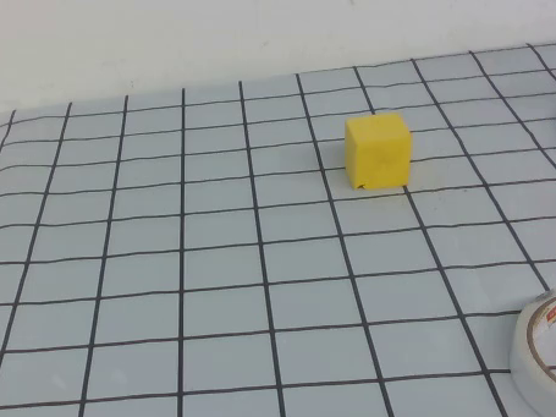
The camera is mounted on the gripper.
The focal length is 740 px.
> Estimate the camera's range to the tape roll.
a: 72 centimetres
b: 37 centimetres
b
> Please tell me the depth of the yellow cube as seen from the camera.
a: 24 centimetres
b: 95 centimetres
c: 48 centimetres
c
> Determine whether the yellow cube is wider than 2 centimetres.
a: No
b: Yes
b
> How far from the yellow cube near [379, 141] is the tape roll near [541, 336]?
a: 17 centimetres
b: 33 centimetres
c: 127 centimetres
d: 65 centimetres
a
